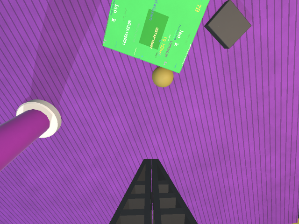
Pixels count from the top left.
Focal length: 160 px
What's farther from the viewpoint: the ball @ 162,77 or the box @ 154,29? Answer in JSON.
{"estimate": "ball"}
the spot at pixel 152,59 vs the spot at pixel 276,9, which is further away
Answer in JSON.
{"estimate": "spot at pixel 276,9"}
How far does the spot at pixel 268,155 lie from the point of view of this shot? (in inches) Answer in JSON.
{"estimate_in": 16.6}
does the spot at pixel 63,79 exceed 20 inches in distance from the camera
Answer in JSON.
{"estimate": false}
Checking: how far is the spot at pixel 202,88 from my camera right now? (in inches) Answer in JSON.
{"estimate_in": 13.7}
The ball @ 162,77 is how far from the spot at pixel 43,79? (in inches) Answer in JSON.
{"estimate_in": 10.0}
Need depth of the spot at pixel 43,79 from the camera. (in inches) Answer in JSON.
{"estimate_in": 13.3}
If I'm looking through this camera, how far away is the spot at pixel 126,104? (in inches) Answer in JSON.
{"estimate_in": 14.3}
